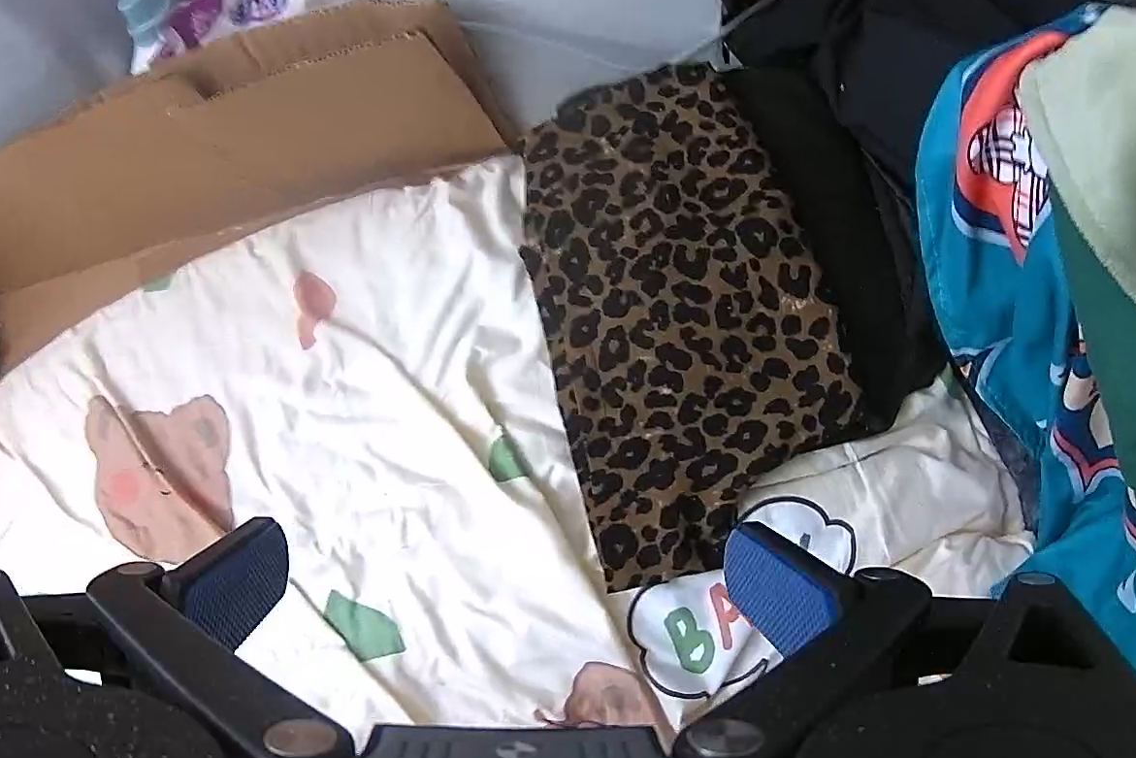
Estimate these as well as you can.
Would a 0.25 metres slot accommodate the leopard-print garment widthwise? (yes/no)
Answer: Yes.
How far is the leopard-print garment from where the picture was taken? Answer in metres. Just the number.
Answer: 0.488
